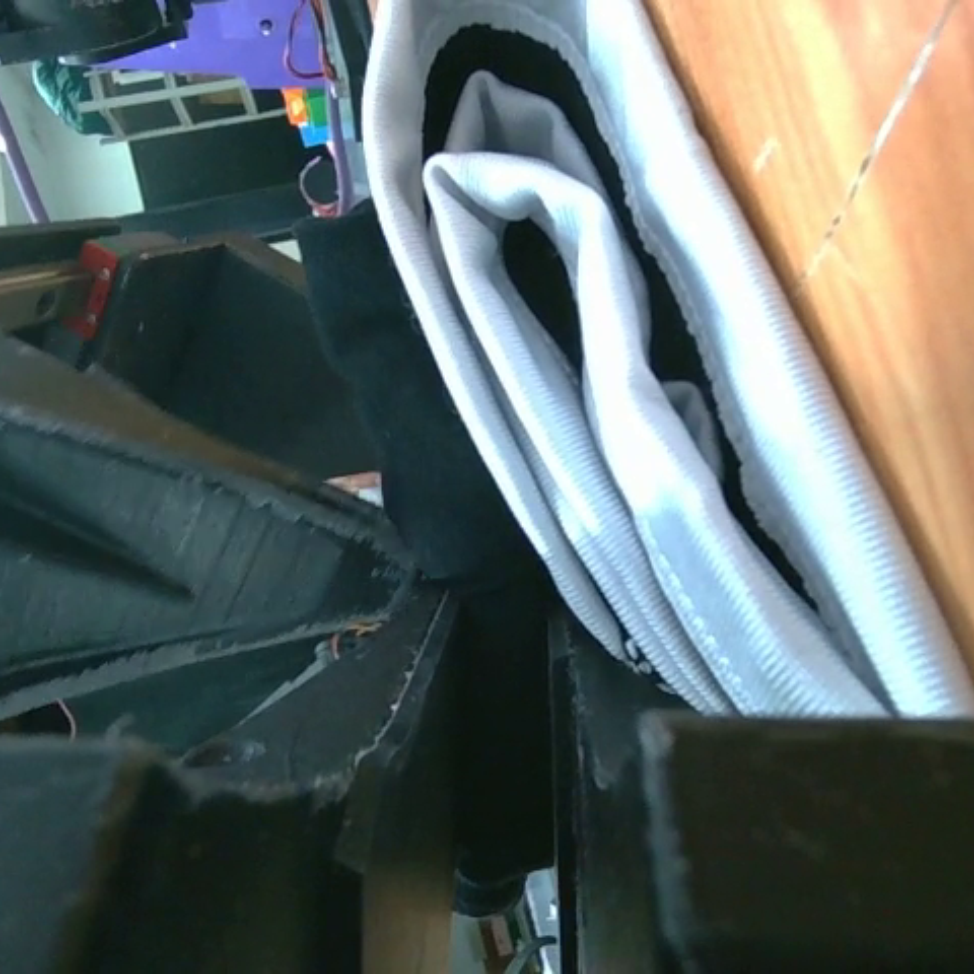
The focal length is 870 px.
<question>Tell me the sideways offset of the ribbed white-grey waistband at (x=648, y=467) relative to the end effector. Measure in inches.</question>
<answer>Right by 0.6 in</answer>
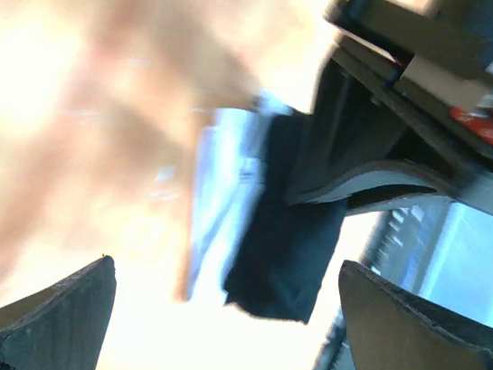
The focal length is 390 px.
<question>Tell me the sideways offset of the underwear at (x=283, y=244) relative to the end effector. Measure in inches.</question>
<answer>Right by 1.1 in</answer>
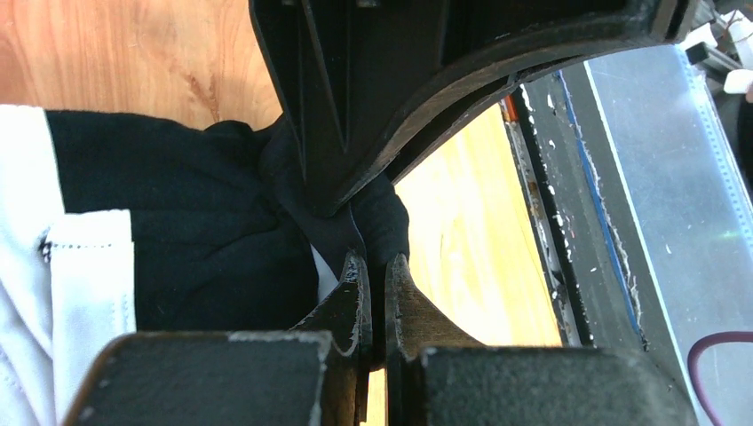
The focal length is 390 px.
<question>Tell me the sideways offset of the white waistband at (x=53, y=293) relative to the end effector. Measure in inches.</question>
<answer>Left by 3.3 in</answer>
